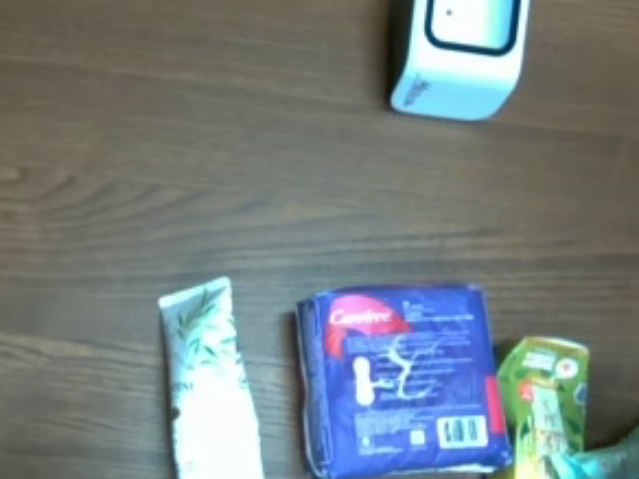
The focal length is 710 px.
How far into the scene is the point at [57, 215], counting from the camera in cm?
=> 49.8 cm
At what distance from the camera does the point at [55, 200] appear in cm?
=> 50.1 cm
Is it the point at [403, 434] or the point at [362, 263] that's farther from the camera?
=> The point at [362, 263]
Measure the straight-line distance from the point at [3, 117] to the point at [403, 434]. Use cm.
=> 36.3 cm
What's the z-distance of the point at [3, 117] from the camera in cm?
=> 50.9 cm
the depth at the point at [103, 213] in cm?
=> 50.7 cm
